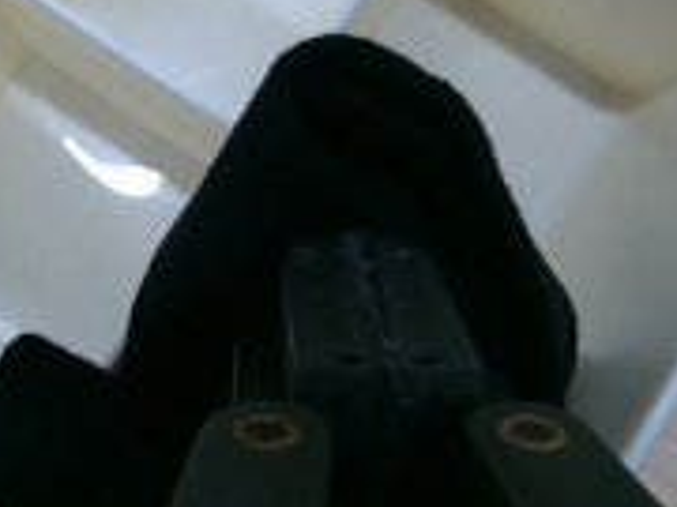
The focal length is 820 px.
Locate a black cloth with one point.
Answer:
(366, 200)

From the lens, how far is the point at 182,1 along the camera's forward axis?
0.562 feet

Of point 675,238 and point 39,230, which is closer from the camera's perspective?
point 675,238

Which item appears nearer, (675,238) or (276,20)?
(675,238)

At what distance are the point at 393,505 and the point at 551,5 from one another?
11.7cm

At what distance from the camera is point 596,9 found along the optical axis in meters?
0.158

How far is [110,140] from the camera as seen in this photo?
16.7 cm

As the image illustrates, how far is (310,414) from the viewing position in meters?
0.073

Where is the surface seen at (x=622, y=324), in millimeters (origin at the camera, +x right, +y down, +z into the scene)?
(35, 9, 105)

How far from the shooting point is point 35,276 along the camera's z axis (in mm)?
163

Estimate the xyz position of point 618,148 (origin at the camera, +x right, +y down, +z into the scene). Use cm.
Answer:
(5.8, -2.2, 17.4)

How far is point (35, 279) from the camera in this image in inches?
6.40

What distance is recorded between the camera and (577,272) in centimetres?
15.8

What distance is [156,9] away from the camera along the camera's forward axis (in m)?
0.171

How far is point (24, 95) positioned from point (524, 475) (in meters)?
0.137

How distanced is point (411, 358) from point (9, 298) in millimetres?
109

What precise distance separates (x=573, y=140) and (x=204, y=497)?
0.447 ft
